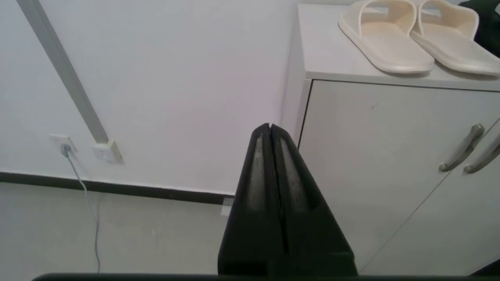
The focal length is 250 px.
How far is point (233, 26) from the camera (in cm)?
41.1
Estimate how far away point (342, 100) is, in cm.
23.4
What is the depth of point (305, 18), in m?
0.300
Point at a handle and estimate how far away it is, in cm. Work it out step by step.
Position in the image: (473, 139)
Endpoints: (445, 171), (482, 126)
Apparent size = sqrt((482 - 445)^2 + (171 - 126)^2) = 58 px
Real size: about 6.4 cm
Depth = focal length * real size / apparent size = 250 * 6.4 / 58 = 27.6 cm
